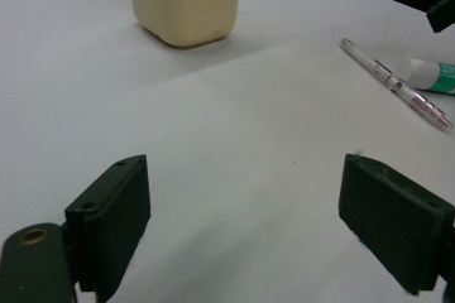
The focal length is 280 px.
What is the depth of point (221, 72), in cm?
24.2
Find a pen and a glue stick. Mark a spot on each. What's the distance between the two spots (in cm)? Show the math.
Pen: pixel (424, 106), depth ≈ 23.2 cm
Glue stick: pixel (431, 76), depth ≈ 24.7 cm
Offset across the image ≈ 3.5 cm
Depth offset = 24.7 − 23.2 = 1.5 cm
Straight-line distance = √(offset across the image² + depth offset²) = √(3.5² + 1.5²) = 3.8 cm
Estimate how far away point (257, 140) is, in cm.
18.8
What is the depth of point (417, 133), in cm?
21.9
